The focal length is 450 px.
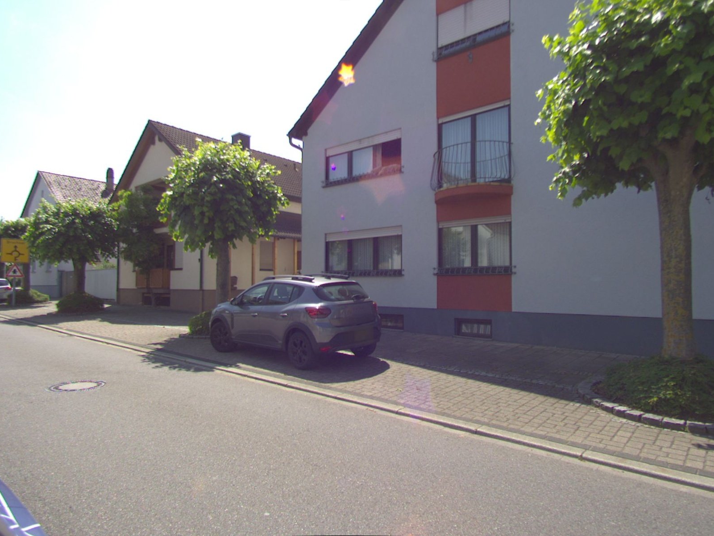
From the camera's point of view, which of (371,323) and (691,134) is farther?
(371,323)

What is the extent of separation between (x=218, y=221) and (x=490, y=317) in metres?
6.93

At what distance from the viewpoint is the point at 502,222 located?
10482 millimetres

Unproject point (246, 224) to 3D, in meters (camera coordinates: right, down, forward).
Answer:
(-2.98, -1.13, 11.94)

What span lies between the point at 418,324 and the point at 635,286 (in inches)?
195

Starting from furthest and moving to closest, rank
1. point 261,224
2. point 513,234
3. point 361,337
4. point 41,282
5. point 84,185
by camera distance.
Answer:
point 84,185
point 41,282
point 261,224
point 513,234
point 361,337

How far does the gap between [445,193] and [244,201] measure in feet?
16.7

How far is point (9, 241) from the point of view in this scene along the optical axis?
78.2 ft

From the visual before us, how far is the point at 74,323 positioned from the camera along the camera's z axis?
17.4 metres

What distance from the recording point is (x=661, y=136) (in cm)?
497

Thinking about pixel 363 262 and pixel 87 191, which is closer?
pixel 363 262

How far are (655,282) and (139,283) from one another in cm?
2110

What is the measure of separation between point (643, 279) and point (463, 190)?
12.9 ft

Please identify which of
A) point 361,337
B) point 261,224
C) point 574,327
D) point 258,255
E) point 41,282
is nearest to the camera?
point 361,337

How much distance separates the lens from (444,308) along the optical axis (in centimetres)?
1126

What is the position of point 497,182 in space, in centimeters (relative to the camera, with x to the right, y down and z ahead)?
(336, -199, 1073)

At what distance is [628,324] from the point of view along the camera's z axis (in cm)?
874

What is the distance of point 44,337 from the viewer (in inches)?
519

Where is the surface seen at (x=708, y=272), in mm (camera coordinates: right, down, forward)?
(6213, 80, 8009)

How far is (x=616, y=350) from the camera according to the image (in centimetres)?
886

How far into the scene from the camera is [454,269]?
11.6 metres

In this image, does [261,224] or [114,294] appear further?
[114,294]

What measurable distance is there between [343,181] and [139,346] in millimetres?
7487
